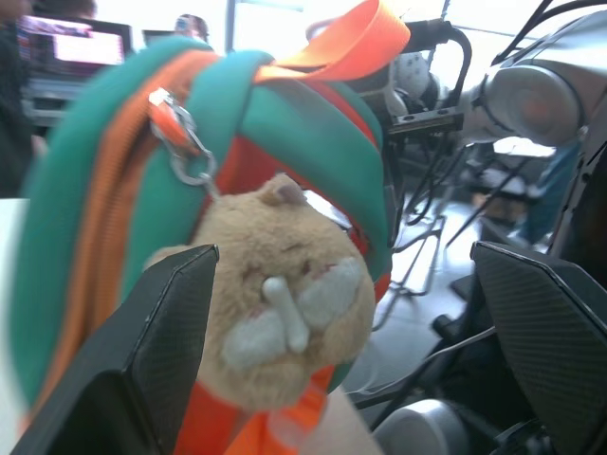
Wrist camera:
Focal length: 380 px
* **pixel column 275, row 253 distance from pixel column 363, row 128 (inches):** 3.4
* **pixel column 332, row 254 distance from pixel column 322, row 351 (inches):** 1.3
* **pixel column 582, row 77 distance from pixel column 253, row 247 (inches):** 10.4
